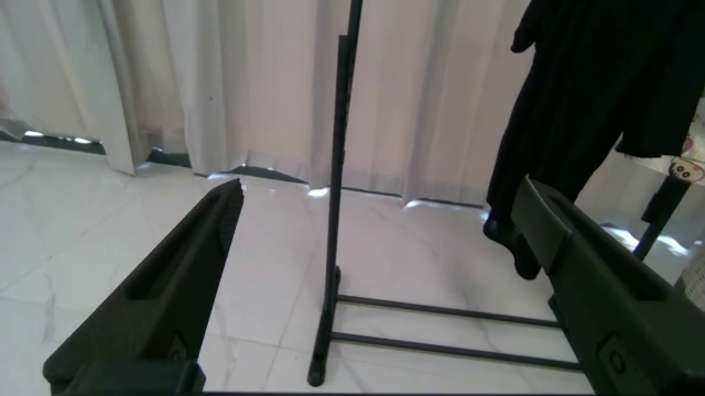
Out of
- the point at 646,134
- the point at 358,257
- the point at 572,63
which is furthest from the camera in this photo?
the point at 358,257

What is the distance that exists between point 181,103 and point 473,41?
1261mm

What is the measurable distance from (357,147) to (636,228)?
128.2 centimetres

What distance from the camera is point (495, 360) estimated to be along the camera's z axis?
95.6 cm

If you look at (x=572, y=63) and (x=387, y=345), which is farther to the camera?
(x=387, y=345)

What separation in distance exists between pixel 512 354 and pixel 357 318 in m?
0.433

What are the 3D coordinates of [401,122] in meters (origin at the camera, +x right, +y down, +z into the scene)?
(0.212, -0.333, 1.541)

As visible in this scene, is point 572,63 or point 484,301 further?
point 484,301

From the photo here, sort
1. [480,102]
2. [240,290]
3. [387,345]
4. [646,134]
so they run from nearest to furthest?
1. [646,134]
2. [387,345]
3. [240,290]
4. [480,102]

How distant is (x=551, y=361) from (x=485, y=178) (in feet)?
2.803

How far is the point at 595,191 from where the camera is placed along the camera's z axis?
156.0 centimetres

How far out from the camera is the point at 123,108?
1.511 m

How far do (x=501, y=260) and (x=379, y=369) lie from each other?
69.4 centimetres

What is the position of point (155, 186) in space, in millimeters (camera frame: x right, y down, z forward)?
(-864, -60, 1563)

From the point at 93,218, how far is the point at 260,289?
75.6cm

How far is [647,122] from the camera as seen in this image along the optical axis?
57.7cm

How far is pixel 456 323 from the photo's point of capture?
1.058 metres

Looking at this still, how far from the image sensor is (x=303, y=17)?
1354mm

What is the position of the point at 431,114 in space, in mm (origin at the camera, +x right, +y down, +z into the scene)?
(336, -363, 1524)

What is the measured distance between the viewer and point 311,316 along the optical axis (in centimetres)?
103.7

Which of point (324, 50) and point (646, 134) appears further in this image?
point (324, 50)

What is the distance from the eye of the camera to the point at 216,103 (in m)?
1.556

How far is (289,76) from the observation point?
149.0 centimetres
